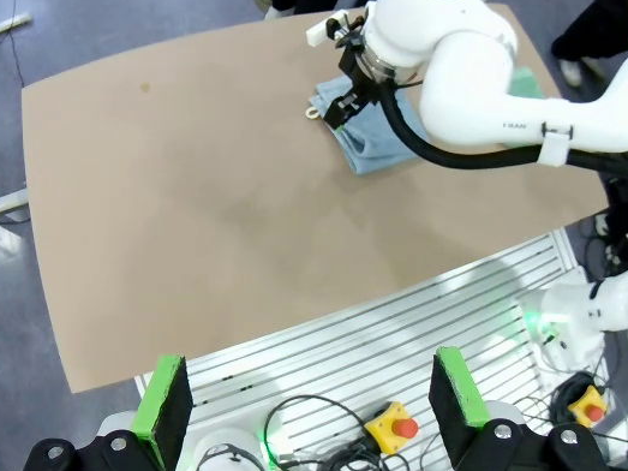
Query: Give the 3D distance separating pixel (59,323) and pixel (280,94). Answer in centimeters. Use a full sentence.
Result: Going straight from pixel (59,323) to pixel (280,94) covers 57.2 cm.
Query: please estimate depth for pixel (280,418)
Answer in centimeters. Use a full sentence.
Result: The depth of pixel (280,418) is 78.4 cm.
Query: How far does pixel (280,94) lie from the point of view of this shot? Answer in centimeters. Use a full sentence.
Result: The camera is separated from pixel (280,94) by 79.7 cm.
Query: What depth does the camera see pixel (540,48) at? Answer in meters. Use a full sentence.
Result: The estimated depth of pixel (540,48) from the camera is 2.207 m.
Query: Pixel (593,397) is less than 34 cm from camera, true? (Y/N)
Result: N
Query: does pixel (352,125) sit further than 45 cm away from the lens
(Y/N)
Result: Y
